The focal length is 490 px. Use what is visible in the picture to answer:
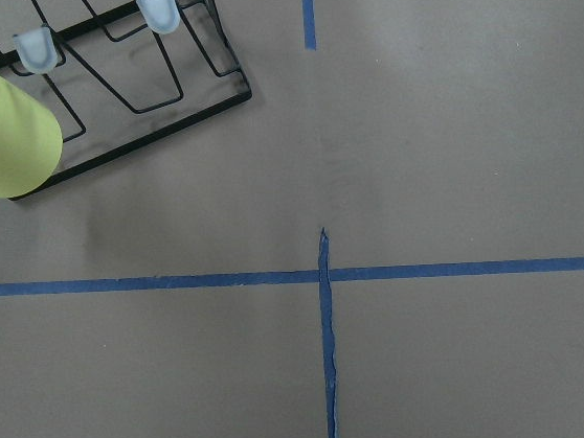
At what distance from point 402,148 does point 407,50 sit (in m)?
0.095

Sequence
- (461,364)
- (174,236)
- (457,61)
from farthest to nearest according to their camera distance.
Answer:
(457,61) → (174,236) → (461,364)

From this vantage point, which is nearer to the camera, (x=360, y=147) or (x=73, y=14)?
(x=360, y=147)

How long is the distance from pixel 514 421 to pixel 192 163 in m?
0.324

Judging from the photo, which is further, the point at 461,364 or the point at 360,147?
the point at 360,147

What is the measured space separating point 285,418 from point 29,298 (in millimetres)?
226

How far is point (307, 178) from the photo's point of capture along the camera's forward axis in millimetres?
412

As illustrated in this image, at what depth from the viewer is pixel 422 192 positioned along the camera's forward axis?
40.6 centimetres

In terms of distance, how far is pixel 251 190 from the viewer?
1.344 feet

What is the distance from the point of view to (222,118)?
1.403 ft

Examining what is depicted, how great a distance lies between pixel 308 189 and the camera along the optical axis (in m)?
0.409

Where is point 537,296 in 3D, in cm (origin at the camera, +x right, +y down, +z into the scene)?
(19.2, 6.1, 38.3)

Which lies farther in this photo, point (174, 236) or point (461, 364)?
point (174, 236)

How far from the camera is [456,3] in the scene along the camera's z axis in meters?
0.453

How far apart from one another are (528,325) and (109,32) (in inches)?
17.31

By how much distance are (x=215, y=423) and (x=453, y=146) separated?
295 millimetres

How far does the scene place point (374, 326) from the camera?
14.91 inches

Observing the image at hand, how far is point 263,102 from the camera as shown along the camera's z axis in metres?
0.431

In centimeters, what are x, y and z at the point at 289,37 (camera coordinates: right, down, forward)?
(-0.2, -16.6, 44.8)

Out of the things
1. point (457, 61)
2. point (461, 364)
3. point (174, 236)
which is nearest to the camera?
point (461, 364)

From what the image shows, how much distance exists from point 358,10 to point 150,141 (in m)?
0.224

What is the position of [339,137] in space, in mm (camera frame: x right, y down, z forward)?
(41, -70, 421)

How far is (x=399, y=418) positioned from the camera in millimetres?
361
